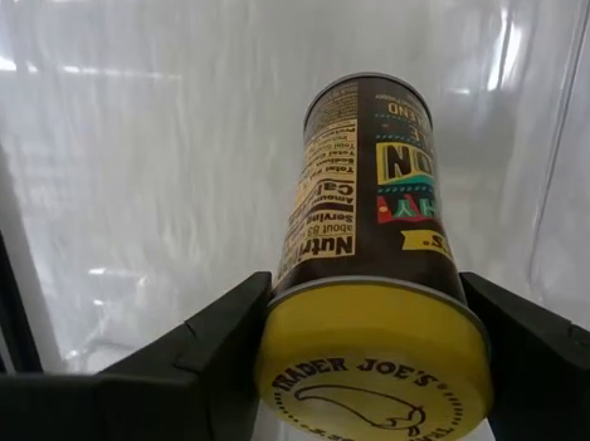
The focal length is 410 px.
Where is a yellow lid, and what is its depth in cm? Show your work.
Position in the image: (372, 370)
Opposite edges: (257, 361), (486, 361)
Size in the image = 486 − 257 = 229 px
Real size ≈ 4.1 cm
Depth = focal length × real size / size in the image = 410 × 4.1 / 229 = 7.3 cm
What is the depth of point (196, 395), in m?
0.06
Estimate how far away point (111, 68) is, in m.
0.20
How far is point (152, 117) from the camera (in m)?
0.20
